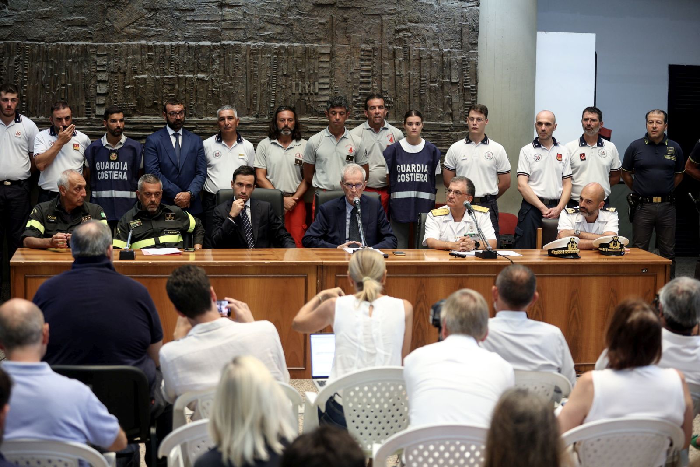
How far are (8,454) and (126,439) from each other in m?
0.47

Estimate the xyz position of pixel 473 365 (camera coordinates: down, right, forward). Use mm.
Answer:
(455, 426, 2648)

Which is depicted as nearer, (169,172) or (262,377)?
(262,377)

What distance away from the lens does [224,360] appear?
2.99m

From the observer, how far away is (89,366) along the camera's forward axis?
2.98 metres

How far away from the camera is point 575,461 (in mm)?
2521

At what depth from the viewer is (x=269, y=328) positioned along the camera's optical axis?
306 cm

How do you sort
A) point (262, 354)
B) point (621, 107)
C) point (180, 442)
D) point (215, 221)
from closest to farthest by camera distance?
1. point (180, 442)
2. point (262, 354)
3. point (215, 221)
4. point (621, 107)

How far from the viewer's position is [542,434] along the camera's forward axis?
182 centimetres

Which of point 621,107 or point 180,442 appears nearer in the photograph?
point 180,442

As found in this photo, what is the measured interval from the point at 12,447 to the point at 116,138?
5.25 meters

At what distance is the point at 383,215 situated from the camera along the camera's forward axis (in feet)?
20.3

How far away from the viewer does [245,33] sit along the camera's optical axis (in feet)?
26.3

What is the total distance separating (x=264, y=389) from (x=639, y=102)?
9119mm

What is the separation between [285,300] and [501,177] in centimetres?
321

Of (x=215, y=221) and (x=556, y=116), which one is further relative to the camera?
(x=556, y=116)

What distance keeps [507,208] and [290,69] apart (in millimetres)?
2802

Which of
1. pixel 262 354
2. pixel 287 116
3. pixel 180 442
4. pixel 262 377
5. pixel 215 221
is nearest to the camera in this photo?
pixel 262 377

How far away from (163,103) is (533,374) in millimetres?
5867

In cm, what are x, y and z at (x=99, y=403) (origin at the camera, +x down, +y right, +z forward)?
(56, -83, 254)

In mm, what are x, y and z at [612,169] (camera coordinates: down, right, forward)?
(-626, 2576, 7535)

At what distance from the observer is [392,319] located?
11.0 ft

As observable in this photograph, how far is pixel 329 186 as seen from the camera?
728 centimetres
